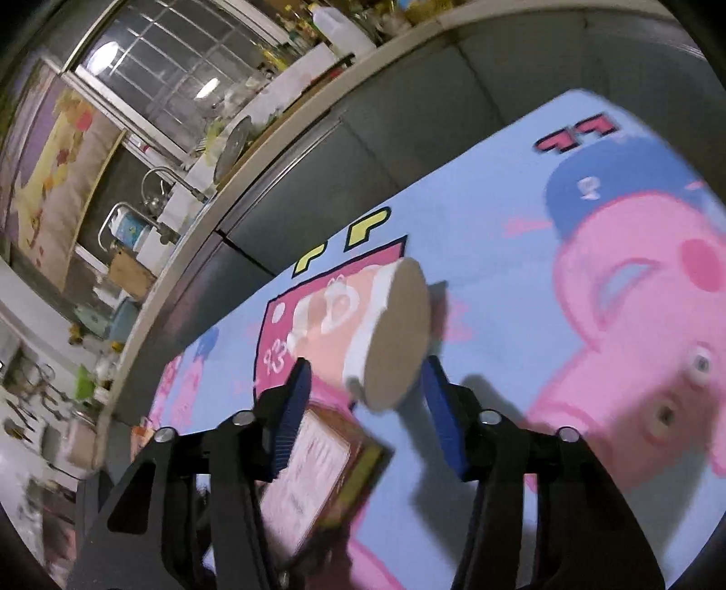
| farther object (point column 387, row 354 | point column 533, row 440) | point column 387, row 354 |
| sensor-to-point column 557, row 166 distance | 149 mm |
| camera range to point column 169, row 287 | 617 mm |
